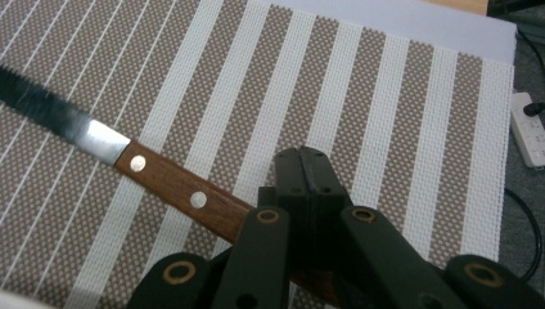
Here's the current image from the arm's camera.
the knife at pixel (x=147, y=170) distance from the striped mat at pixel (x=360, y=83): 0.096 metres.
camera depth of the striped mat at pixel (x=360, y=83): 0.124 metres.
the spot at pixel (x=139, y=49)-the knife at pixel (x=147, y=170) closer to camera: The knife at pixel (x=147, y=170).
the spot at pixel (x=318, y=48) depth (from camera): 0.128 metres.
depth to the spot at pixel (x=424, y=108): 0.121 metres.
lens-to-spot at pixel (x=503, y=101) distance: 0.123 metres.
